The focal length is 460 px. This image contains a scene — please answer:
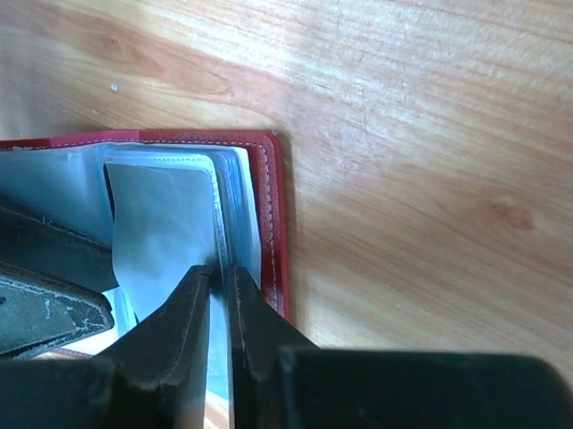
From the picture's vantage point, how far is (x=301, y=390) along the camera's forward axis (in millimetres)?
34

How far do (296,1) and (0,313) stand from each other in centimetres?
13.0

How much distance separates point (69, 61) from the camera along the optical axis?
0.557ft

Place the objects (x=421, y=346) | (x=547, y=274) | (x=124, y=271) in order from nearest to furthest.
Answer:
(x=547, y=274), (x=421, y=346), (x=124, y=271)

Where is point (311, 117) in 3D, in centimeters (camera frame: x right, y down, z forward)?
(0.6, -2.6, 12.8)

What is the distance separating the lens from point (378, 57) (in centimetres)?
11.5

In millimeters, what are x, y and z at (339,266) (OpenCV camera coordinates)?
(15, 15, 140)

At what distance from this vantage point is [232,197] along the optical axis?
5.47 inches

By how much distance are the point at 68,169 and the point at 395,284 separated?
0.124 metres

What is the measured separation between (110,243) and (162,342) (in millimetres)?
103

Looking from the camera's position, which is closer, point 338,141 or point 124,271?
point 338,141

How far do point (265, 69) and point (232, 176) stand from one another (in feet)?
0.105

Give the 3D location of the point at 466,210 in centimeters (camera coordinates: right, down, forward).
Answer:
(4.2, -0.1, 11.7)

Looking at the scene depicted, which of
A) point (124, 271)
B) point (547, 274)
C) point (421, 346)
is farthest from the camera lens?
point (124, 271)

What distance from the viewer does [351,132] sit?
124 millimetres

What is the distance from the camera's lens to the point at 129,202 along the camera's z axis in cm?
16.1

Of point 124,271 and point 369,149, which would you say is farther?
point 124,271

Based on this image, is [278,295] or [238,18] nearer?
[238,18]

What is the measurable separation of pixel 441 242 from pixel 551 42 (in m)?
0.049

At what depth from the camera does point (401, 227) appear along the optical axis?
0.415 ft

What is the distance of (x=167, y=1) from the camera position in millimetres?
139

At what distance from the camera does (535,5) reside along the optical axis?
97 mm

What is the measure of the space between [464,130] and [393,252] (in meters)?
0.036
